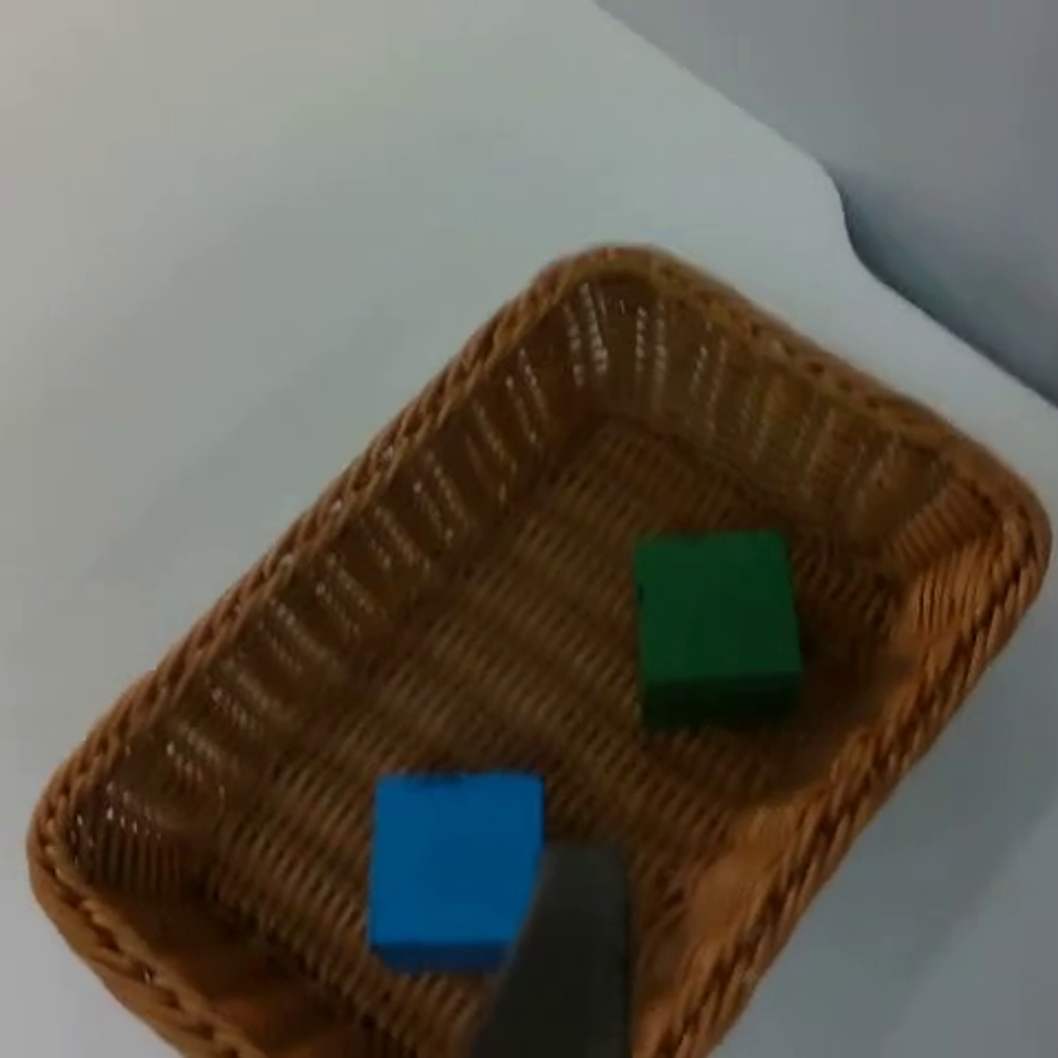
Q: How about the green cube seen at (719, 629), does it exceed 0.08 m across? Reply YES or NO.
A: NO
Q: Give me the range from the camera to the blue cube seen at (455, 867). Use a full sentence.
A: The z-distance from the camera to the blue cube seen at (455, 867) is 38.5 cm.
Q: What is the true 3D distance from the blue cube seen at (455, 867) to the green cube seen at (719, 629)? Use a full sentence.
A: The straight-line distance between the blue cube seen at (455, 867) and the green cube seen at (719, 629) is 10.8 cm.
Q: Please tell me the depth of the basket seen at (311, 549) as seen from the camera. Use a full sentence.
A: Seen from the camera, the basket seen at (311, 549) lies at a depth of 42.8 cm.
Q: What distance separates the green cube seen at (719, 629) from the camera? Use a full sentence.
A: The estimated depth of the green cube seen at (719, 629) from the camera is 41.2 cm.
